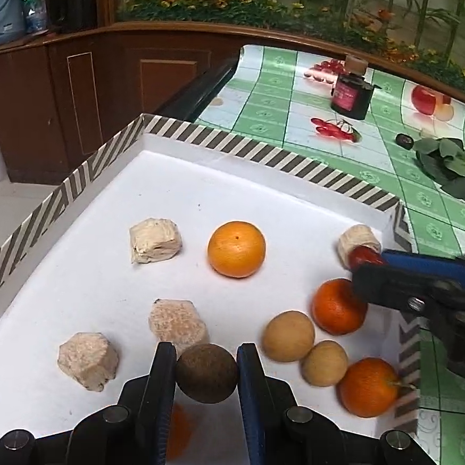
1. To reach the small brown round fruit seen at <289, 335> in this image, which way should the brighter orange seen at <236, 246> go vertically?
down
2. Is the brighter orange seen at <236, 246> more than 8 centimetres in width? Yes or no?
no
